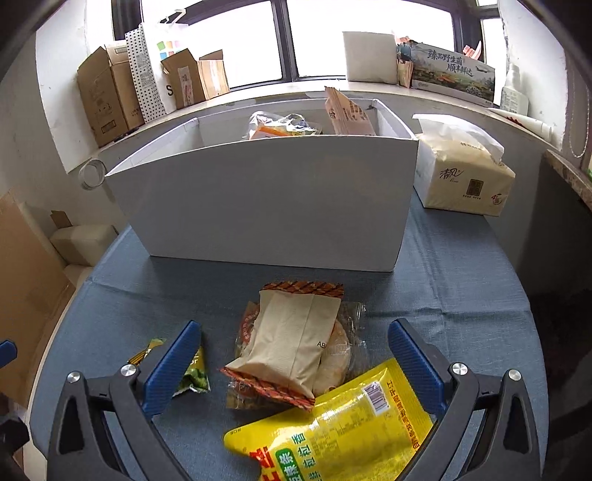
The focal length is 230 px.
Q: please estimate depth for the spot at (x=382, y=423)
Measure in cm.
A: 9.9 cm
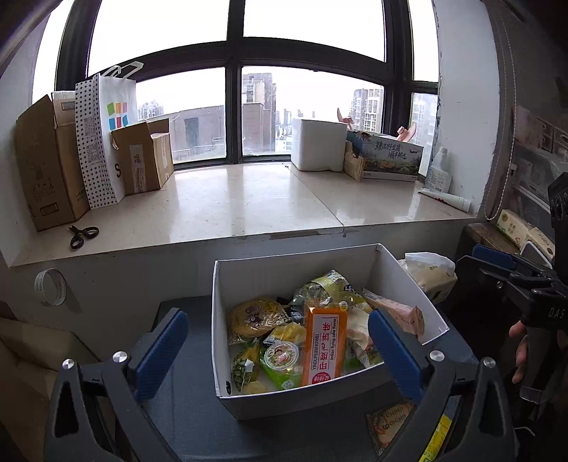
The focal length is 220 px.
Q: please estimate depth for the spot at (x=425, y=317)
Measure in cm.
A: 25.0 cm
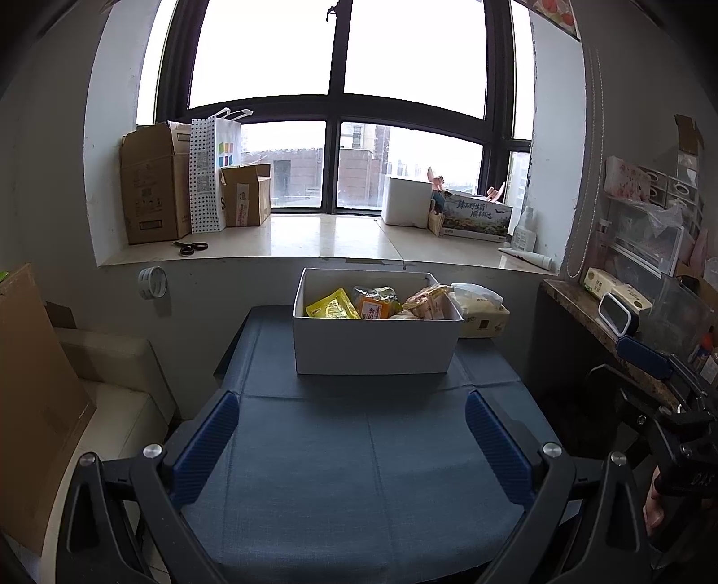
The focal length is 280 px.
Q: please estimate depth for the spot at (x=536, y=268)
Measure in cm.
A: 73.8 cm
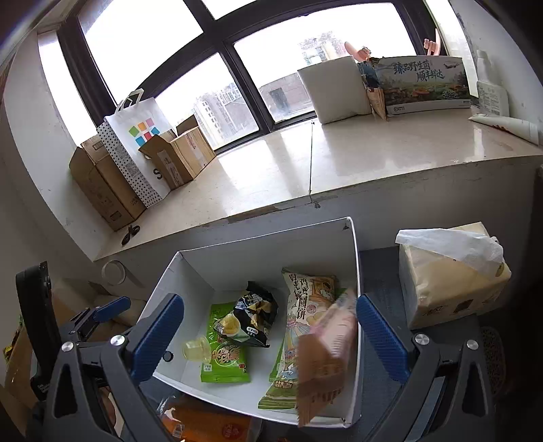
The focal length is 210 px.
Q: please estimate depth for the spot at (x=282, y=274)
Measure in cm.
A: 28.8 cm
